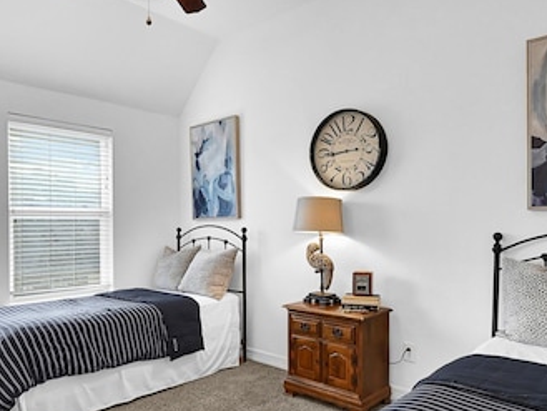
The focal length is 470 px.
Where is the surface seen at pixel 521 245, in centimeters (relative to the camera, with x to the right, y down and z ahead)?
(146, 24, 283)

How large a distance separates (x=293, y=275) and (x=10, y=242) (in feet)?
7.95

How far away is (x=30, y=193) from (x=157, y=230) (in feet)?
4.26

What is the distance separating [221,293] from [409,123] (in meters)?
2.08

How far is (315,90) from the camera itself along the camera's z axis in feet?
12.8

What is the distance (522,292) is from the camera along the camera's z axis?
249 centimetres

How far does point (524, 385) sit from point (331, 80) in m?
2.65

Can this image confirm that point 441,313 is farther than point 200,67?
No

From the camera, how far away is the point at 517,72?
288 centimetres

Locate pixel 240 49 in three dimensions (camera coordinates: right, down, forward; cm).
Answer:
(-32, -147, 455)

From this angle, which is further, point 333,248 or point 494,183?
point 333,248

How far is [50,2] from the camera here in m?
3.62

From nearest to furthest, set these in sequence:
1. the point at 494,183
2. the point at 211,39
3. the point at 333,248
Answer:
the point at 494,183
the point at 333,248
the point at 211,39

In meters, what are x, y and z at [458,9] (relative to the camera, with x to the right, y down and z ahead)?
(1.18, -1.25, 3.15)

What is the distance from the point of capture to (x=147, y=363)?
11.3 feet

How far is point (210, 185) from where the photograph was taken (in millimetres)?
4779

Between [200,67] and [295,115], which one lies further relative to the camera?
[200,67]

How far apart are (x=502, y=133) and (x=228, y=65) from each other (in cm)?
268

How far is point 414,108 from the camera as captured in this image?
3.32m

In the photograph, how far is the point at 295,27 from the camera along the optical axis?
13.3 feet

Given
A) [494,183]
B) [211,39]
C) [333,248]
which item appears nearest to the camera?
[494,183]

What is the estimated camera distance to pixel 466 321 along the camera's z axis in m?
3.01

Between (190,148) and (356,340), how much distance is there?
2862 mm
